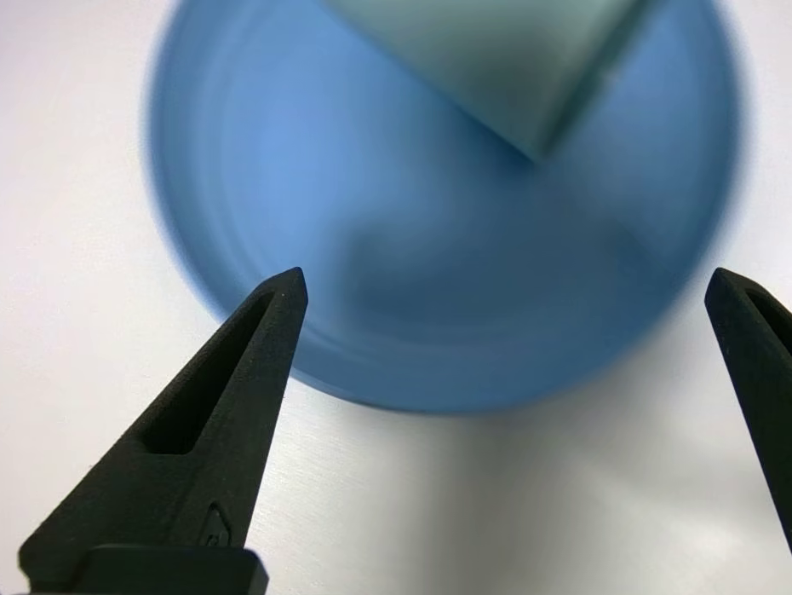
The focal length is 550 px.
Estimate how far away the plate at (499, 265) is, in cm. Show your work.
True size ~ 18.9 cm
Edges: (159, 205), (725, 205)
Size in the image = 725 - 159 = 566 px
Depth = focal length * true size / size in the image = 550 * 18.9 / 566 = 18.4 cm
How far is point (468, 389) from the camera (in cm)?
18.4
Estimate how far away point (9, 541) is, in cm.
19.3
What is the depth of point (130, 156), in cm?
21.3
